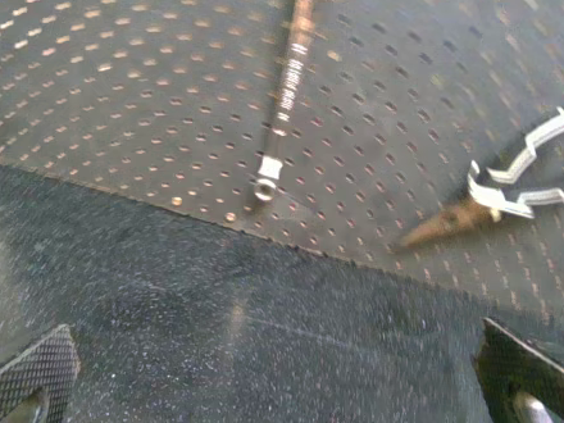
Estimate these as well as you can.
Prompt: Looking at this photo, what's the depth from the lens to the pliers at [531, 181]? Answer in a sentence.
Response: Seen from the camera, the pliers at [531, 181] lie at a depth of 12.7 in.

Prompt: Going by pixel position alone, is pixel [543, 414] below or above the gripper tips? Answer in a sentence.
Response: In the 2D image, pixel [543, 414] is below the gripper tips.

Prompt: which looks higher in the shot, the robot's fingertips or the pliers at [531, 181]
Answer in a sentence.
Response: In the shot, the pliers at [531, 181] appears higher than the robot's fingertips.

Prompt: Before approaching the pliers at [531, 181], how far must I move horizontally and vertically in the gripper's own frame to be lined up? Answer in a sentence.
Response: Aligning the claw with the pliers at [531, 181] in the tool frame takes 7.6 in to the right and 2.4 in down.

